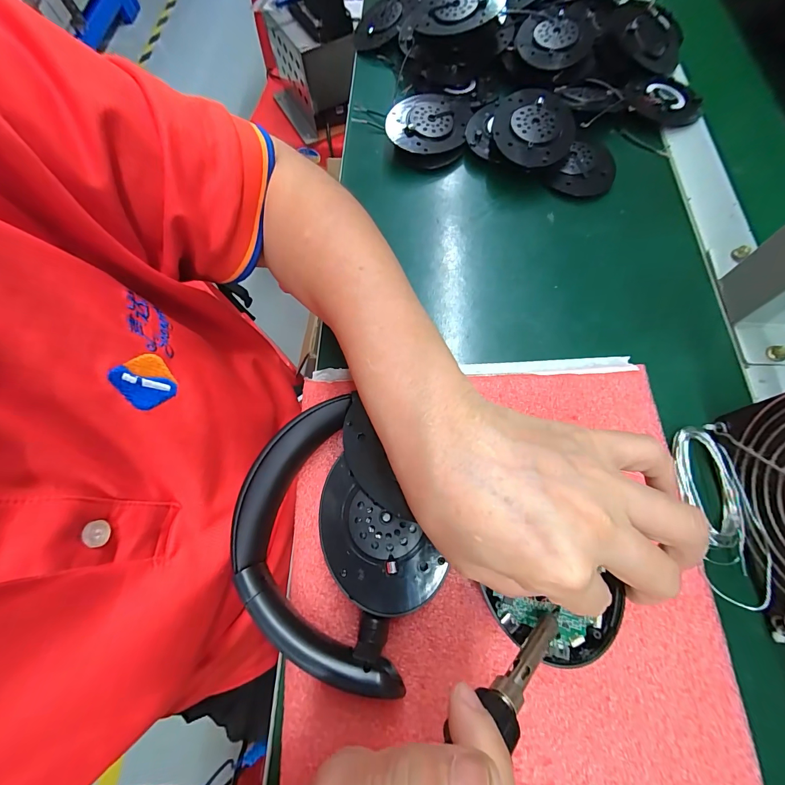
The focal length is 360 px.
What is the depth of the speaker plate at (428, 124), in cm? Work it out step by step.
Edge pixels: (384, 122), (467, 122)
True size ≈ 7.7 cm
Apparent size = 467 − 384 = 83 px
Depth = focal length × true size / apparent size = 360 × 7.7 / 83 = 33.4 cm
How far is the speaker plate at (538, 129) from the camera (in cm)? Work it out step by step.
Edge pixels: (491, 130), (576, 130)
True size ≈ 7.4 cm
Apparent size = 576 − 491 = 85 px
Depth = focal length × true size / apparent size = 360 × 7.4 / 85 = 31.3 cm
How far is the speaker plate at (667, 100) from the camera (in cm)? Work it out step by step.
Edge pixels: (627, 84), (698, 118)
True size ≈ 7.5 cm
Apparent size = √((698 − 627)² + (118 − 84)²) = 79 px
Depth = focal length × true size / apparent size = 360 × 7.5 / 79 = 34.2 cm
